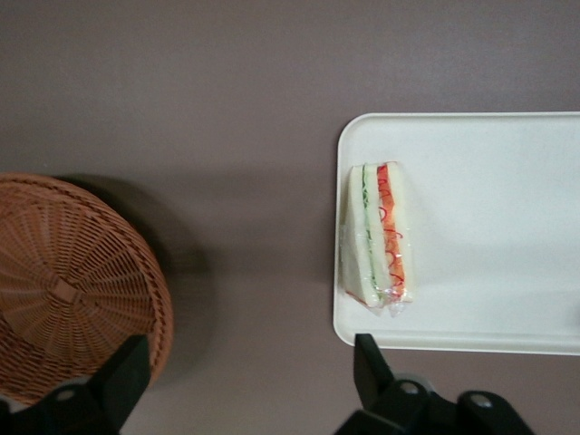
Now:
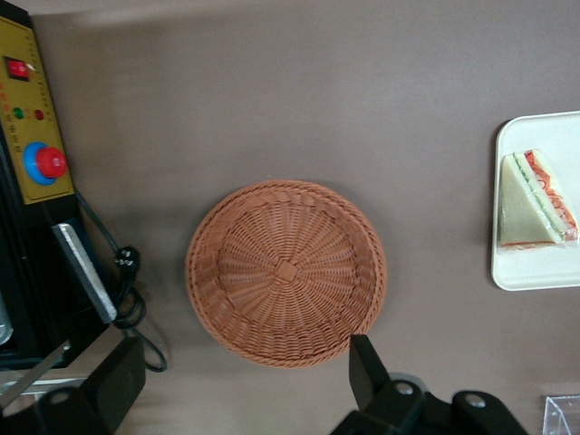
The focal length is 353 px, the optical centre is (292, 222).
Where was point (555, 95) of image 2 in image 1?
[422, 88]
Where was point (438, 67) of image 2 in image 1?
[256, 32]
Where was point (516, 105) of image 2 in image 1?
[366, 97]
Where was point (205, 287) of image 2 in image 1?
out of view
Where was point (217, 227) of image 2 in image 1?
out of view
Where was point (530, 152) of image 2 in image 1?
[384, 166]
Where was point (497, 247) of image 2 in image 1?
[338, 289]
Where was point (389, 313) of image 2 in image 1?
[206, 354]
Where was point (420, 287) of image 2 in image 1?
[243, 328]
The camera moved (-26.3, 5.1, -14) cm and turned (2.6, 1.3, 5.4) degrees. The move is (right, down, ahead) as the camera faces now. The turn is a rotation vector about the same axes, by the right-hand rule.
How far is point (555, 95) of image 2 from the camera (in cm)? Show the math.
Match in image 1: (422, 88)
Lens distortion: small
With the camera's turn undone = (422, 88) rotated by (-2.6, -1.3, -5.4) degrees = (399, 96)
Parallax in x = 399 − 555 = -156 px
Pixels from centre = 399 − 292 = 107 px
Depth = (focal length × move right − pixels from centre × move ahead) / parallax = (353 × (-26.3) − 107 × (-14)) / (-156) = (-9283.9 − (-1498)) / (-156) = -7785.9 / (-156) = 49.9 cm
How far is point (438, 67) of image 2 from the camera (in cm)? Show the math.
Match in image 1: (256, 32)
Lens distortion: small
With the camera's turn undone = (256, 32) rotated by (-2.6, -1.3, -5.4) degrees = (232, 56)
Parallax in x = 232 − 438 = -206 px
Pixels from centre = 232 − 292 = -60 px
Depth = (focal length × move right − pixels from centre × move ahead) / parallax = (353 × (-26.3) − (-60) × (-14)) / (-206) = (-9283.9 − 840) / (-206) = -10123.9 / (-206) = 49.1 cm
